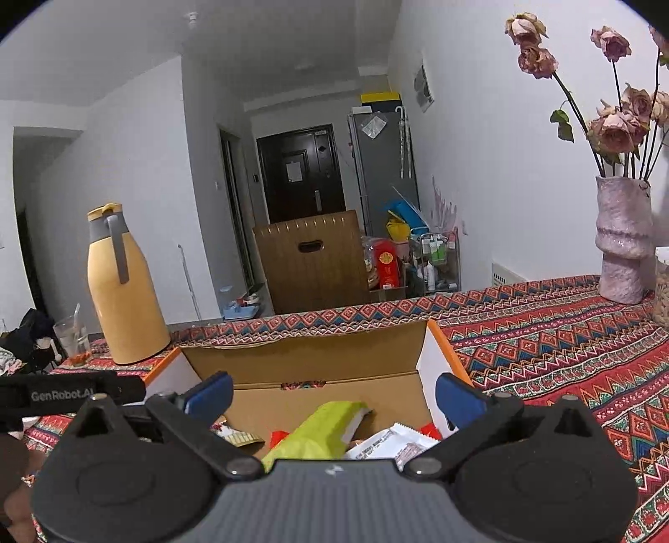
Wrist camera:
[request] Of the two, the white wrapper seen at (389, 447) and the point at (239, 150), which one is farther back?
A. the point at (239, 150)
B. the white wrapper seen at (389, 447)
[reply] A
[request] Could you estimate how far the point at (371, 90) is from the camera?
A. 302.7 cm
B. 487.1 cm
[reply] A
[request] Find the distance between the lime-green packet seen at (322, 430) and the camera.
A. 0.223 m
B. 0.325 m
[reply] A
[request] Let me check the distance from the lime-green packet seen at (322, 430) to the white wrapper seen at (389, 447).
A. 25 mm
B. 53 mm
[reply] B
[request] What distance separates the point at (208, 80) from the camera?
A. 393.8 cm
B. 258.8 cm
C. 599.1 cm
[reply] B
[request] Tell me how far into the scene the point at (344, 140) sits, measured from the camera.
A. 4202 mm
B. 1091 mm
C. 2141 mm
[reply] A
